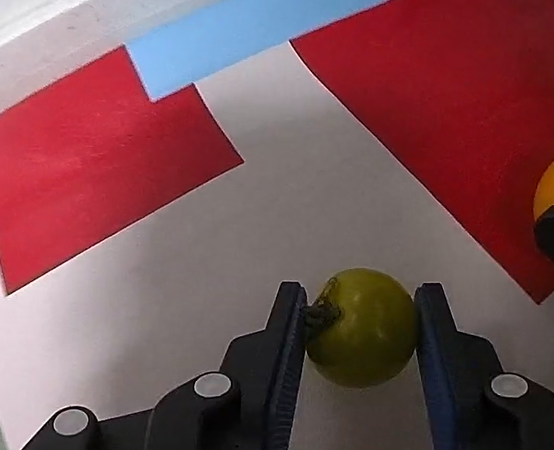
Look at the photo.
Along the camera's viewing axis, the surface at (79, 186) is 6.8 inches out.
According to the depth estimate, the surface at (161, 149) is 7.1 inches from the camera.
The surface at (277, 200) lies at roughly 6.5 inches from the camera.
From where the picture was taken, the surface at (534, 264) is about 5.5 inches away.
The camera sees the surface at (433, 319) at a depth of 3.9 inches.
